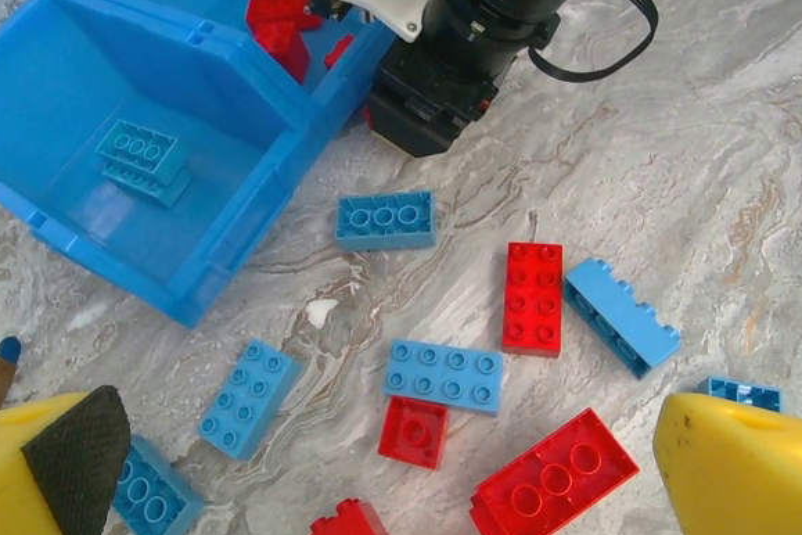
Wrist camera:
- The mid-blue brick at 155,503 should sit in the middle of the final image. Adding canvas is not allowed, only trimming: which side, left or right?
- right
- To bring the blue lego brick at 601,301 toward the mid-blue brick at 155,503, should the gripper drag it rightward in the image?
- no
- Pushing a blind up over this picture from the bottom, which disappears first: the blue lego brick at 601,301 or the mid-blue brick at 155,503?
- the mid-blue brick
